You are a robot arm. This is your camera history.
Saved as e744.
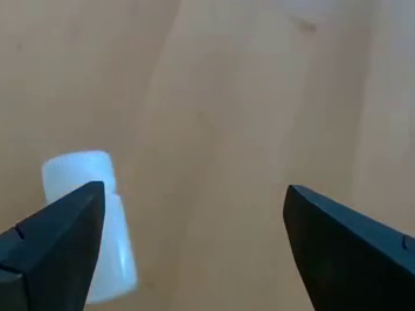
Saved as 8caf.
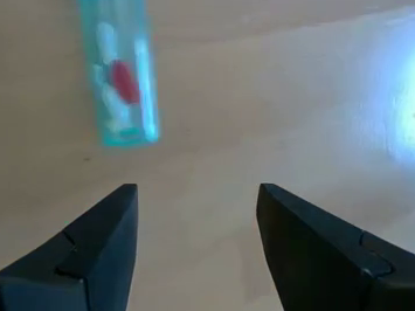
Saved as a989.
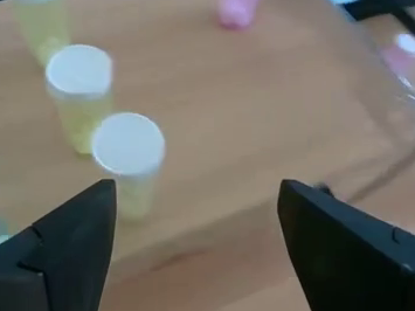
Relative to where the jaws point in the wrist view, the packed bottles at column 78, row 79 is 0.024 metres up.
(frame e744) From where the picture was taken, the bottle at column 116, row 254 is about 0.168 metres away.
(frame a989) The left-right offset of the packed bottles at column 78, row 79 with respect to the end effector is 0.044 metres left.
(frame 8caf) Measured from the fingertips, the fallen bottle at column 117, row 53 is 0.072 metres away.
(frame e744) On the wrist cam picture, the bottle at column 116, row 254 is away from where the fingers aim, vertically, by 0.052 metres down.
